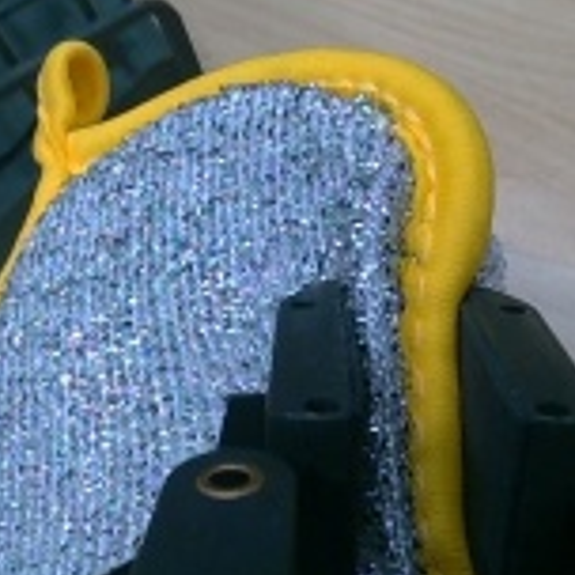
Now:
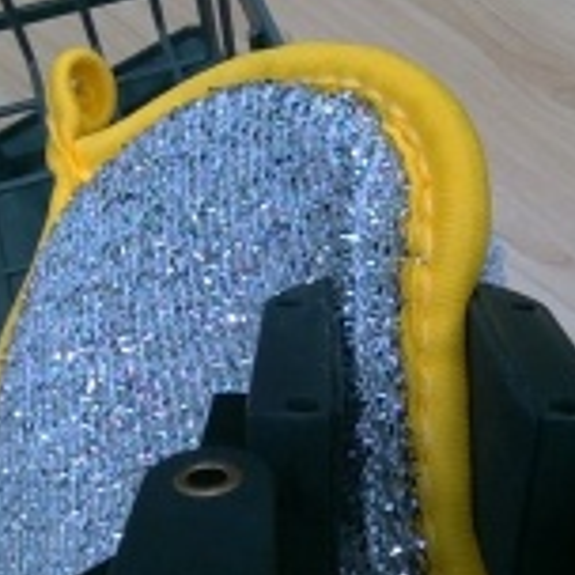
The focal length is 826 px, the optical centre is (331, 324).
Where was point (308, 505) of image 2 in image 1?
on the gripper
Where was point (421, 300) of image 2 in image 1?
moved
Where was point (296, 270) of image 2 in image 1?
moved
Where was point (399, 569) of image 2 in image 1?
moved
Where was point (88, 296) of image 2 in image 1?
moved
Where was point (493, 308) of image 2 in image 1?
on the gripper
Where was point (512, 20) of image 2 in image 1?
out of view
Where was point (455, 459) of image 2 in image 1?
moved
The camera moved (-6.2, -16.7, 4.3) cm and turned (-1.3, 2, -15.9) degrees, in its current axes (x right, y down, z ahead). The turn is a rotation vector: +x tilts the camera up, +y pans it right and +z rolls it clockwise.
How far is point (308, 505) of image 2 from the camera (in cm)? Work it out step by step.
Same point in image 1: it moves with the camera, so can't triangulate
Depth ≈ 7.7 cm
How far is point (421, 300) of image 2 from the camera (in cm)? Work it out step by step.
Same point in image 1: it moved, so can't triangulate
Depth ≈ 9.4 cm
